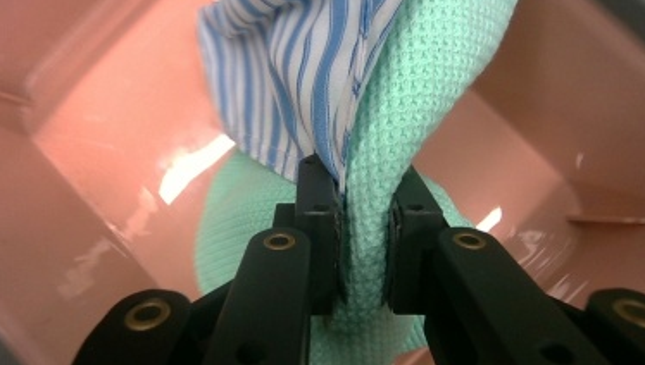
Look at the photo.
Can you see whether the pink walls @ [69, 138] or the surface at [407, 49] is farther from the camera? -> The pink walls @ [69, 138]
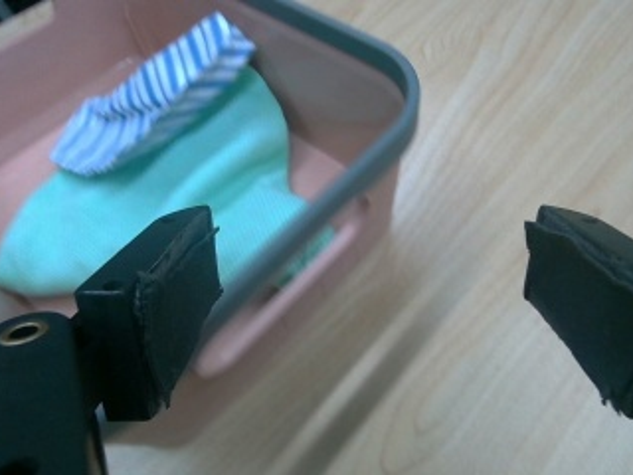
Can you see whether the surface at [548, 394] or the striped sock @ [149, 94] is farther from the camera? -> The striped sock @ [149, 94]
